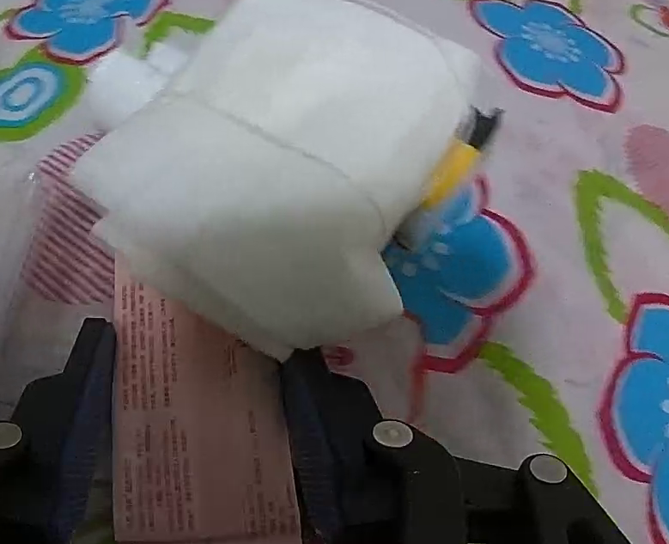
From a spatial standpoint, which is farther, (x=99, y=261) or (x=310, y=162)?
(x=99, y=261)

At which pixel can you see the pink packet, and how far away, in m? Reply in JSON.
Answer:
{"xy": [191, 438], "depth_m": 0.107}

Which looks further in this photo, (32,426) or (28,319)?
(28,319)

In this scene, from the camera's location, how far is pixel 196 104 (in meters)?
0.105

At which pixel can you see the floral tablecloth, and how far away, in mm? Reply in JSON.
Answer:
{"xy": [629, 146], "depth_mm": 185}

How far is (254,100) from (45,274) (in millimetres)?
73

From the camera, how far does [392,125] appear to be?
10.8 centimetres

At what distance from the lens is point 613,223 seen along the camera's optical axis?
163 millimetres

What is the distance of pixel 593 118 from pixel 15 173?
8.43 inches

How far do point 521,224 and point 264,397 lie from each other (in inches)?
3.69

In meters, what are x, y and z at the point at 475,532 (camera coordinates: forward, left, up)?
(0.078, -0.025, -0.043)

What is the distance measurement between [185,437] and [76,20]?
18.0 cm

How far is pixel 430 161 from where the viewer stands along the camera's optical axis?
11.0cm

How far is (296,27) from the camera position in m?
0.117

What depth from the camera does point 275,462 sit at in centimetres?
10.8

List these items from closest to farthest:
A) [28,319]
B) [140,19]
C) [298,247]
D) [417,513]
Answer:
[417,513] → [298,247] → [28,319] → [140,19]

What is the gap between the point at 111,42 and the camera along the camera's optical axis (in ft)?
0.586

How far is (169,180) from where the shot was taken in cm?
9.7

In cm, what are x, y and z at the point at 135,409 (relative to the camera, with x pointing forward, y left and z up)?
(10.7, 4.2, -3.1)
